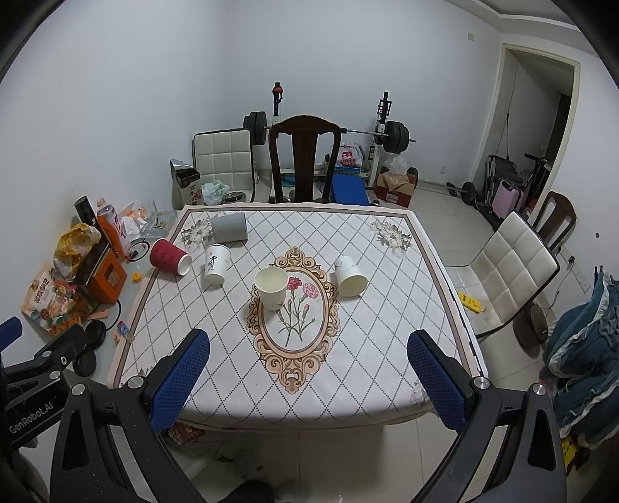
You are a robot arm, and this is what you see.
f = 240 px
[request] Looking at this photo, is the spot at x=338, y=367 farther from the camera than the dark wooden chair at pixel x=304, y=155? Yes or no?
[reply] No
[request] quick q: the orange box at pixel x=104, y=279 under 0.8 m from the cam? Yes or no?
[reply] Yes
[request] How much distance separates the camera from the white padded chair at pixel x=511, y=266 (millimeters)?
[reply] Around 830 mm
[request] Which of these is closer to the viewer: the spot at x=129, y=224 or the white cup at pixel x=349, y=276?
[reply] The white cup at pixel x=349, y=276
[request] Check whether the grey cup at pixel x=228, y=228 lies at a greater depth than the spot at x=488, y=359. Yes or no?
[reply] No
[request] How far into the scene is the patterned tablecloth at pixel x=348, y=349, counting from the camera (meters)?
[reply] Around 0.50 m
